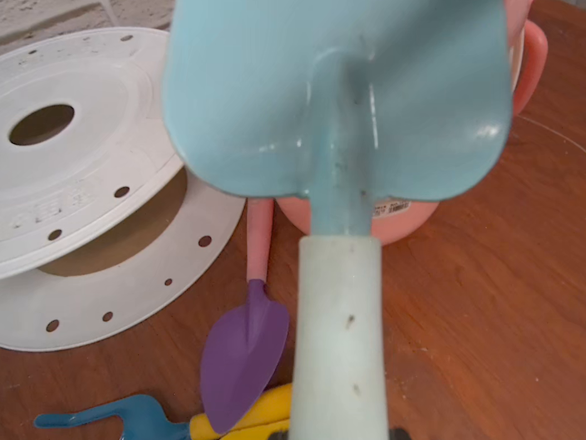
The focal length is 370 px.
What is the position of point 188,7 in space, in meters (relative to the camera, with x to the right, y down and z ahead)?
(-0.026, -0.051, 0.102)

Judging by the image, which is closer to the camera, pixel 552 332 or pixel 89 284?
pixel 552 332

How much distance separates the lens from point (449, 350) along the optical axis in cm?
27.0

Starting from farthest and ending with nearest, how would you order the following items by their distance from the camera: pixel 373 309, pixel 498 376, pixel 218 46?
1. pixel 498 376
2. pixel 218 46
3. pixel 373 309

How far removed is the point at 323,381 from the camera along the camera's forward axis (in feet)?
0.244

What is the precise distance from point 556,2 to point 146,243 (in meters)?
0.618

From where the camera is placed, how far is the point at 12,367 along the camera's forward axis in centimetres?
33.3

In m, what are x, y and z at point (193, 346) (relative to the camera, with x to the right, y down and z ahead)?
(-0.077, 0.095, 0.311)

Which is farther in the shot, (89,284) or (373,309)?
(89,284)

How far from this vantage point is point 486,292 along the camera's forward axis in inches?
11.39

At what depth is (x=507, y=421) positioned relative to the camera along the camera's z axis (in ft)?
0.774

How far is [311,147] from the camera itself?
96 mm

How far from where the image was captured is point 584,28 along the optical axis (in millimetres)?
459

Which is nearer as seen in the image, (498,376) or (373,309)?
(373,309)

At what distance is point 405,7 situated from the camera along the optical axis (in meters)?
0.095

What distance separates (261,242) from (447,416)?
197 mm

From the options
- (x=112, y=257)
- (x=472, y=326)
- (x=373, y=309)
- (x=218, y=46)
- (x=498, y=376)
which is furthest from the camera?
(x=112, y=257)

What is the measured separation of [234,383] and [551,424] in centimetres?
22.2

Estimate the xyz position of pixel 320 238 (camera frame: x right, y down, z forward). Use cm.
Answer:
(0.7, 0.4, 8.5)

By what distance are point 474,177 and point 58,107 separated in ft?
1.251

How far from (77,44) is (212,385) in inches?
13.79

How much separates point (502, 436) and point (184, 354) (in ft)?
0.788

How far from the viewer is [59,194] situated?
291mm
